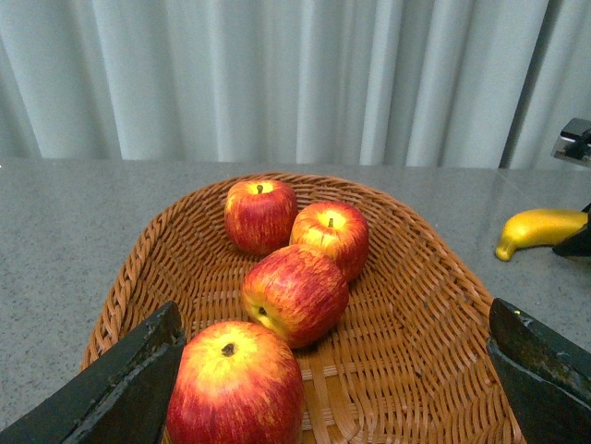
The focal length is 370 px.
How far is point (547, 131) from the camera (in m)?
0.614
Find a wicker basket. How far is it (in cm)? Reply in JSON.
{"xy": [403, 372], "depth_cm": 24.8}
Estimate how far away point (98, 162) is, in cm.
62.1
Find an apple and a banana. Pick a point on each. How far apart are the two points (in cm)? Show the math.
Apple: at (294, 291), depth ≈ 23.2 cm
Banana: at (536, 227), depth ≈ 40.4 cm
Offset in the image plane ≈ 27.1 cm
Depth offset = 40.4 - 23.2 = 17.2 cm
Total distance = √(offset in the image plane² + depth offset²) = √(27.1² + 17.2²) = 32.1 cm
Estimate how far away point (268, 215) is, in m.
0.318
